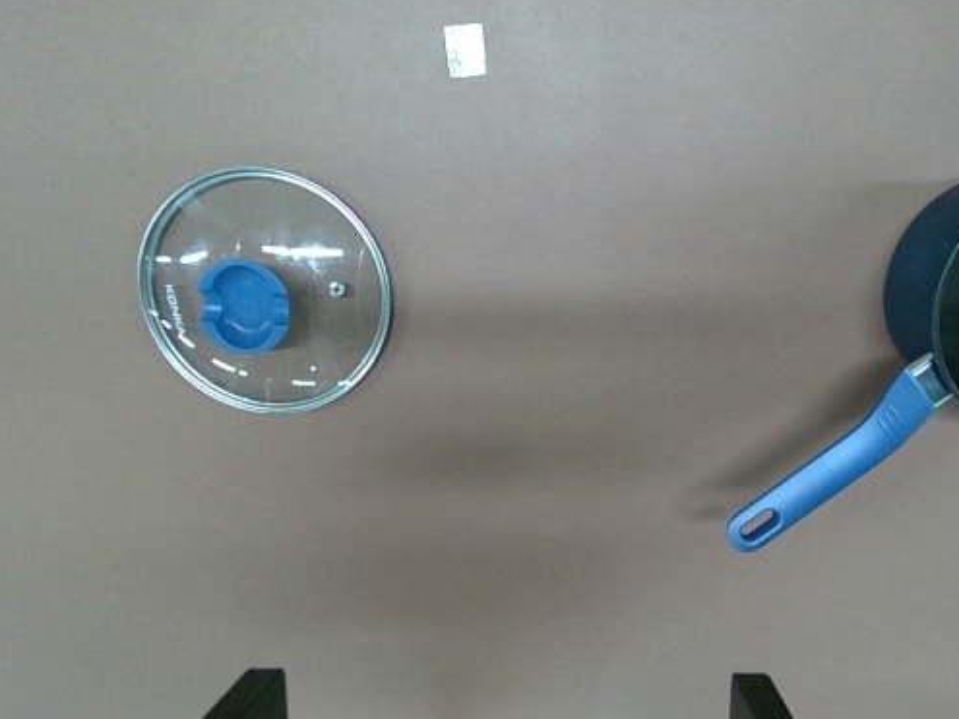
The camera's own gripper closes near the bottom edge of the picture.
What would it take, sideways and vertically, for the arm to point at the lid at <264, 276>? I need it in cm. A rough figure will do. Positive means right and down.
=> -17, -11
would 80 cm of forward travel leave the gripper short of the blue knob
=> no
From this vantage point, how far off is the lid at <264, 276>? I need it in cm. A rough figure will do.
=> 47
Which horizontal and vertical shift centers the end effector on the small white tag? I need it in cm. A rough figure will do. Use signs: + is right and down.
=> -5, -27
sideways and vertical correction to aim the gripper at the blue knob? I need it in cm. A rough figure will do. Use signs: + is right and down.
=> -19, -9
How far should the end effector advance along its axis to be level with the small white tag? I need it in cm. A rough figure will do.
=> 34
